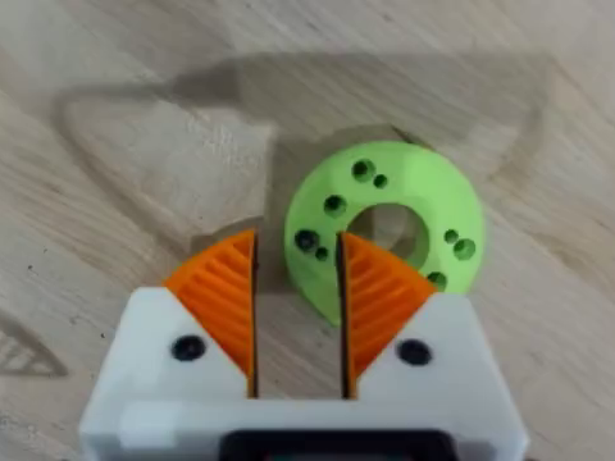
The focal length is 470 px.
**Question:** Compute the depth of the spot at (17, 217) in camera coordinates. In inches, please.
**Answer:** About 8 inches.

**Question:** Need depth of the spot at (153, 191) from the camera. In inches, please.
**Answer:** About 8 inches.

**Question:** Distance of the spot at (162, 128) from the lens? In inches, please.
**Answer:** About 8 inches.

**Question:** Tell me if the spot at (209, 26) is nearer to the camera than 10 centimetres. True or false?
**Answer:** False.

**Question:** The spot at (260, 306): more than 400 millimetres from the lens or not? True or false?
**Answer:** False.

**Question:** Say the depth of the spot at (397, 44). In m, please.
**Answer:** About 0.21 metres.

